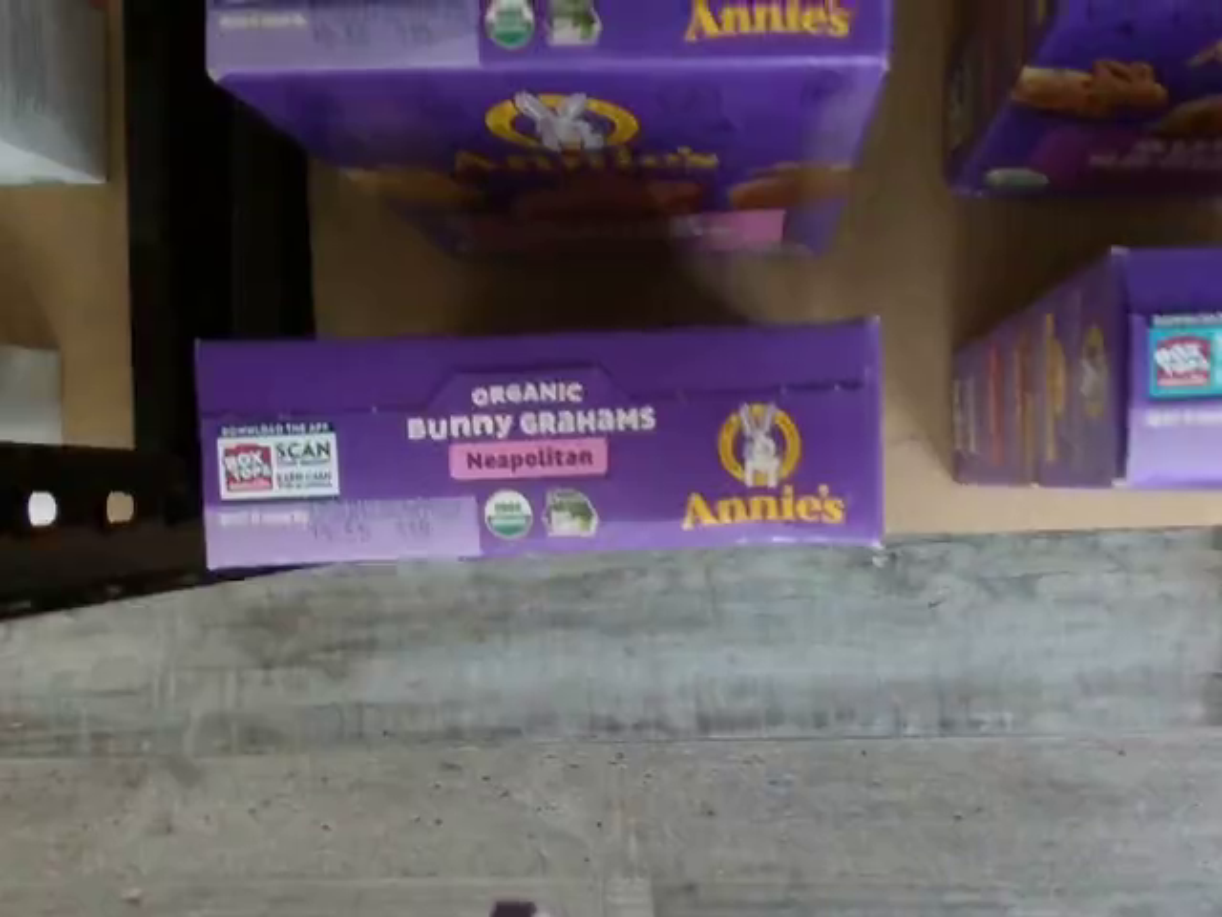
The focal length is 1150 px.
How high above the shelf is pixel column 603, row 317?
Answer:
0.0 cm
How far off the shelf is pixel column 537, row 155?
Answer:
14.7 cm
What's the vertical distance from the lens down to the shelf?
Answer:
42.5 cm
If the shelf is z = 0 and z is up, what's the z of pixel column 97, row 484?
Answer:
13.6 cm
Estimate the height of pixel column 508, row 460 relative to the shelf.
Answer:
20.3 cm
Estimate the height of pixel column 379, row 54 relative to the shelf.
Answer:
20.0 cm
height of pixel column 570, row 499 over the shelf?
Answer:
20.3 cm
